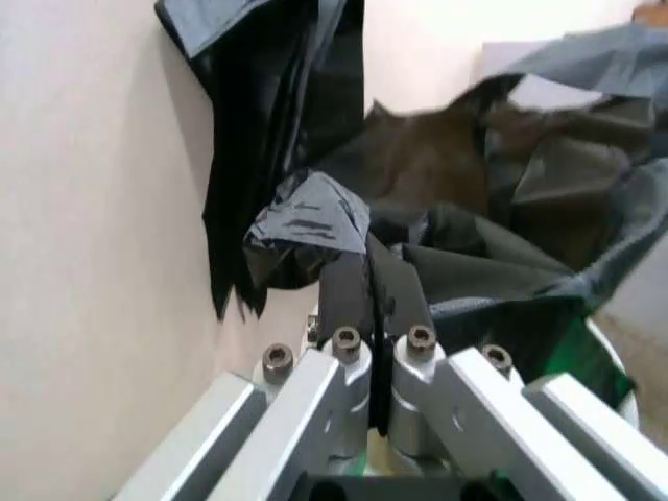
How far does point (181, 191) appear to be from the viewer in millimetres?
423

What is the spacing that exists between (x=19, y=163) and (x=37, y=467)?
0.26m

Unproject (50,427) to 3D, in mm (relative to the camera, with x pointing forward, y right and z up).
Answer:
(387, -323, -152)

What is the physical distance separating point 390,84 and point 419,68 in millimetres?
80

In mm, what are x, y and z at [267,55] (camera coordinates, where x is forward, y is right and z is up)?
(352, -67, 152)

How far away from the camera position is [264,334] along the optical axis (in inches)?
21.86

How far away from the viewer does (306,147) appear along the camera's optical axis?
46.9cm

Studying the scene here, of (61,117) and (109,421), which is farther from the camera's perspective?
(109,421)

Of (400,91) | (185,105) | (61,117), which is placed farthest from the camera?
(400,91)

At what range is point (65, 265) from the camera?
36.2cm

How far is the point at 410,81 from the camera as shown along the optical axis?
0.64 meters

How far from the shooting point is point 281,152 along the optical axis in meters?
0.40

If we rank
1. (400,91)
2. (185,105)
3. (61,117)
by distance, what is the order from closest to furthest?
(61,117) < (185,105) < (400,91)

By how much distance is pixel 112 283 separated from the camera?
1.295 feet

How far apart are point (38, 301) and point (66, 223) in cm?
6.7

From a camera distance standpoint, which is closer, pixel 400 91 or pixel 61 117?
pixel 61 117

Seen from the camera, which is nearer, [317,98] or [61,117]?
[61,117]

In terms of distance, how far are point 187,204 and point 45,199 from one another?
139mm

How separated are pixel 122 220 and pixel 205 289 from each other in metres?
0.12

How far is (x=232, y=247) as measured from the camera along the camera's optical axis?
0.40 m

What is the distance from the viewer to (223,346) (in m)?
0.51

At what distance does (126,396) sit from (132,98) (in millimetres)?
276

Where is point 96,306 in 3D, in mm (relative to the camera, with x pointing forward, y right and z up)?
(390, -272, -48)
